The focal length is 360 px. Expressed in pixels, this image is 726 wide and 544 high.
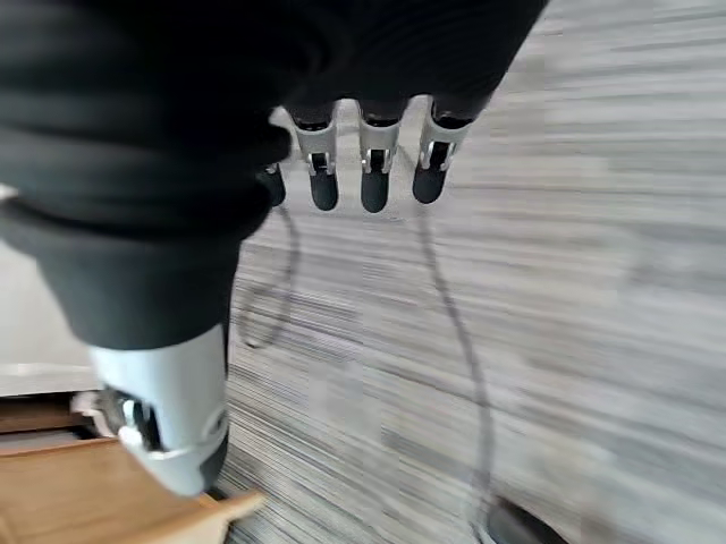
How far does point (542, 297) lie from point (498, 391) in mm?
162

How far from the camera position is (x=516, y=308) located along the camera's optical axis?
0.573 m

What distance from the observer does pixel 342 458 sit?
68.2cm

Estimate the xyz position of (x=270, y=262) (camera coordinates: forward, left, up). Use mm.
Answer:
(850, 179, 62)

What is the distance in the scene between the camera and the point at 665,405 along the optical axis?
46.7cm

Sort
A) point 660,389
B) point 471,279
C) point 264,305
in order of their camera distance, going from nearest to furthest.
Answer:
1. point 660,389
2. point 471,279
3. point 264,305

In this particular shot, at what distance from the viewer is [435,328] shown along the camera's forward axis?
0.632 meters

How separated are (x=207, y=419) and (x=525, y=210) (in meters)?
0.624

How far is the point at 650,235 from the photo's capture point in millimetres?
503

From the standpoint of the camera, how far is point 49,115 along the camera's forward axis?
4.6 centimetres

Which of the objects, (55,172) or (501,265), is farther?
(501,265)

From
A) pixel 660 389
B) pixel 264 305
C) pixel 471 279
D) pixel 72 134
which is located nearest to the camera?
pixel 72 134

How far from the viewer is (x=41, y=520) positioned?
512 mm

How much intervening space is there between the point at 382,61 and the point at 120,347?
0.244 ft

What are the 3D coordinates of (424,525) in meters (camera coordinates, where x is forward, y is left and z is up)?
(0.587, -0.129, -0.387)

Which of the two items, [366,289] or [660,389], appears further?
[366,289]

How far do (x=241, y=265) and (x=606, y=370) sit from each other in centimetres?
75.8

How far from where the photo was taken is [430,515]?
58.6cm

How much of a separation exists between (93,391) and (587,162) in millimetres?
1338

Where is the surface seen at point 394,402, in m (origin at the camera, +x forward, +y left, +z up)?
(0.646, -0.087, -0.207)

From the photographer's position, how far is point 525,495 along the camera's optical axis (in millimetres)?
525

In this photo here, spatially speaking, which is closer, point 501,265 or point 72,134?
point 72,134

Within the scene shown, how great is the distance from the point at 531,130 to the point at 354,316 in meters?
0.449
